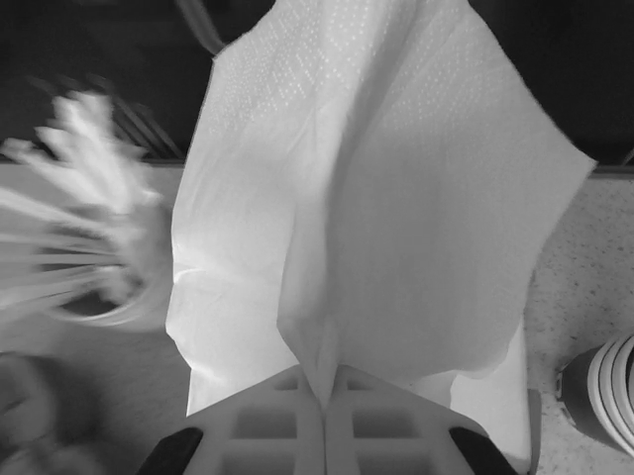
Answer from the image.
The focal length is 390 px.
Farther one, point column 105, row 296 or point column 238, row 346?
Point column 105, row 296 lies farther out.

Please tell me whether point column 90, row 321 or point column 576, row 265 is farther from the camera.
Farther: point column 576, row 265

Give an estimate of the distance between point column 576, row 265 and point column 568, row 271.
Close to 0.4 inches.

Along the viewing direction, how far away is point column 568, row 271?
Looks like 14.1 inches.

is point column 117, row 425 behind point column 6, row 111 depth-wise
no

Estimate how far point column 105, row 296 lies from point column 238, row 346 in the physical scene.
That's roughly 8.8 inches.

